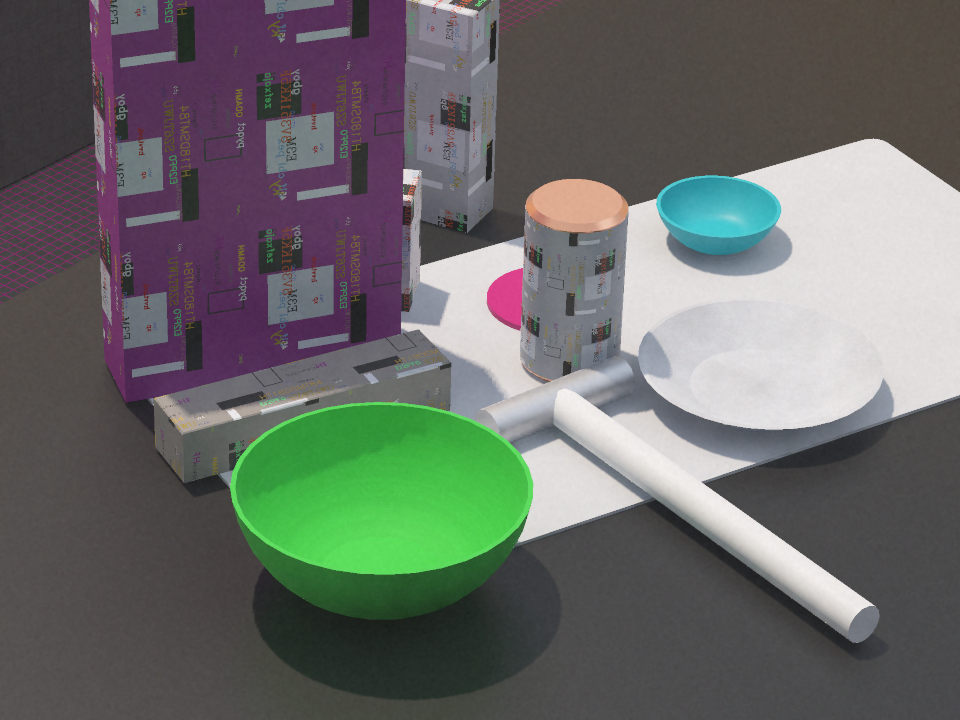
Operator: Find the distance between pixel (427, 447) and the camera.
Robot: Depth: 1.94 metres.
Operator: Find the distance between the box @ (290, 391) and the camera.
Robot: Depth: 2.00 metres.
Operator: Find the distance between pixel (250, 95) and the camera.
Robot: Depth: 1.97 metres.
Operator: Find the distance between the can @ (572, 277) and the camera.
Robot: Depth: 2.04 metres.
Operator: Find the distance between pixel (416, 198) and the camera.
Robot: Depth: 2.14 metres.
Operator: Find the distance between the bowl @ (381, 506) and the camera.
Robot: Depth: 1.94 metres.
